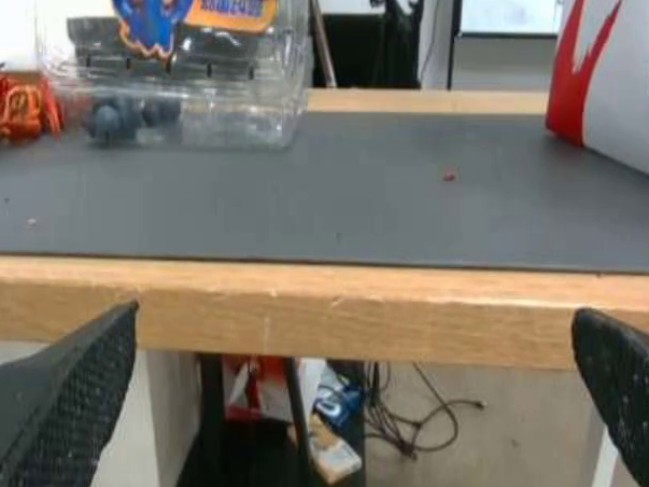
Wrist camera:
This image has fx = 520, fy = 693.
**Question:** the point at column 530, row 343 further than 0.095 metres from cam
Return a boolean.
**Answer:** True

**Question:** the point at column 121, row 342 further than 0.05 metres from cam
Return a boolean.
**Answer:** True

**Question:** the point at column 31, row 124 further than 0.2 metres from cam
Return a boolean.
**Answer:** True

**Question:** the point at column 138, row 165 further than 0.8 metres from cam
Return a boolean.
**Answer:** False

**Question:** the point at column 365, row 194 further than 0.44 metres from cam
Return a boolean.
**Answer:** False

**Question:** the point at column 590, row 227 further than 0.1 metres from cam
Return a boolean.
**Answer:** True

**Question:** Estimate the real-world distance between the point at column 590, row 227 and the point at column 31, row 124.
**Answer:** 0.432 metres

**Question:** what depth is the point at column 86, row 399 at
**Answer:** 0.095 metres

